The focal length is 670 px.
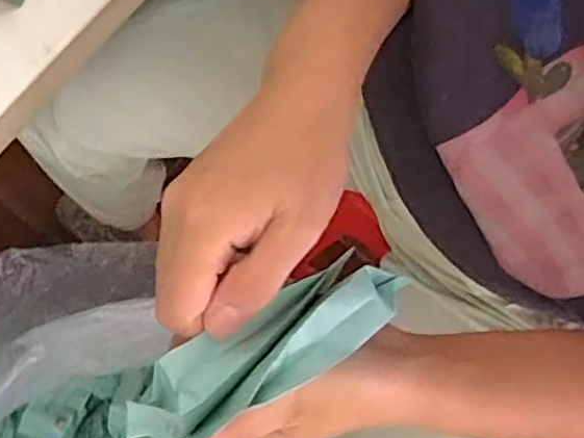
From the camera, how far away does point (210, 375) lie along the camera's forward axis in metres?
0.259

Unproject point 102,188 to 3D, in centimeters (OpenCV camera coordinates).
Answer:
(-20.5, -3.3, 70.6)

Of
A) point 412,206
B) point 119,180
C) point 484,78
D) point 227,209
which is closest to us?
point 227,209

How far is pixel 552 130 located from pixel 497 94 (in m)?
0.032

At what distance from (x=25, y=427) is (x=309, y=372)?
63.1 centimetres

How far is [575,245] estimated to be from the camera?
35.5cm

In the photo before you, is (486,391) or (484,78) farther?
(484,78)

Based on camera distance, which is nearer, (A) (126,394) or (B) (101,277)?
(B) (101,277)

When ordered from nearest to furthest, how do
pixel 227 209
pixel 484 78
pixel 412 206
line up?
pixel 227 209 → pixel 484 78 → pixel 412 206

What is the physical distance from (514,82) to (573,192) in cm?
6.2

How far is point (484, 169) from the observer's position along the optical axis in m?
0.371

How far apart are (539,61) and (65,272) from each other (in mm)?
475

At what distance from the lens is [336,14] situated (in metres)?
0.318

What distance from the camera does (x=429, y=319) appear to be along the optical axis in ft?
1.807

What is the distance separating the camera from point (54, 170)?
678 mm

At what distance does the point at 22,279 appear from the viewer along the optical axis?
61.4cm

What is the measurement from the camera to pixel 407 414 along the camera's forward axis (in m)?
0.312

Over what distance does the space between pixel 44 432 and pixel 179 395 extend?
59.9cm

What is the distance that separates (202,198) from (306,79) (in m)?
0.078

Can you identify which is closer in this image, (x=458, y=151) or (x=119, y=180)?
(x=458, y=151)

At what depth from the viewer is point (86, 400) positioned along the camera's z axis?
2.606 ft

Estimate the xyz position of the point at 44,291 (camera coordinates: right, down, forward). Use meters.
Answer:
(-0.241, 0.071, 0.631)

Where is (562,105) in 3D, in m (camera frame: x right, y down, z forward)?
(0.123, -0.052, 0.318)
